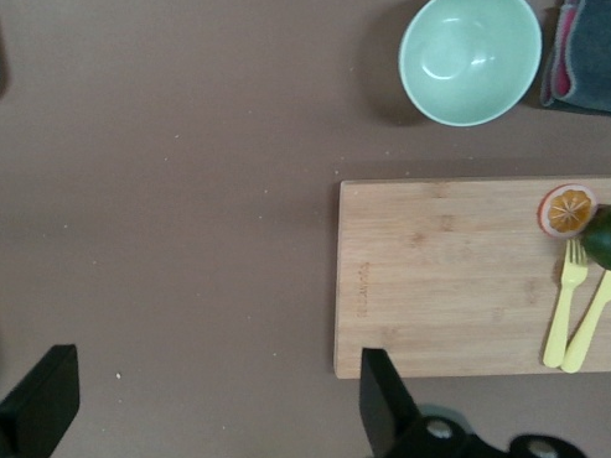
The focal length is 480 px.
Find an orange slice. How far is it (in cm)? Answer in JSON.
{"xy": [568, 208], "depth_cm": 48.8}
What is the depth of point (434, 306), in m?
0.53
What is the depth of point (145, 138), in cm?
48.6
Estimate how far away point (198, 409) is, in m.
0.59
